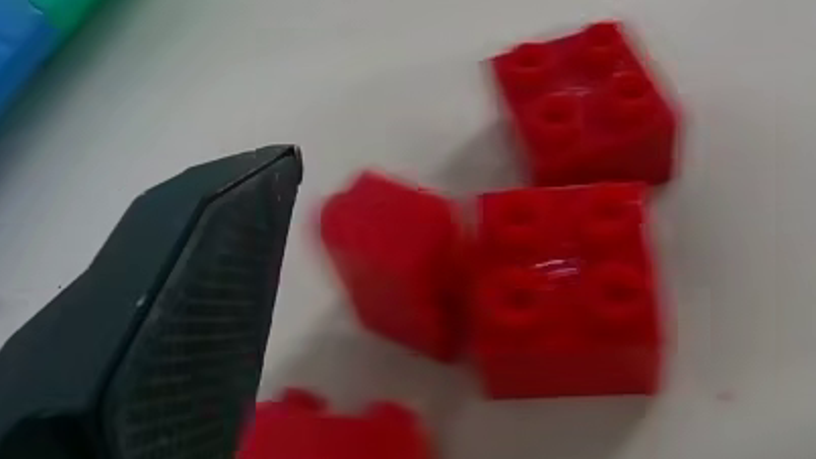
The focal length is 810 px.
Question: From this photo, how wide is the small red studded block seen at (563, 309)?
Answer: 0.031m

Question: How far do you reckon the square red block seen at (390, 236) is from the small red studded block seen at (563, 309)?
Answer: 0.031m

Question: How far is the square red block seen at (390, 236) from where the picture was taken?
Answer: 0.135m

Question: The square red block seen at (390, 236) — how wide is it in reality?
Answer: 0.023m

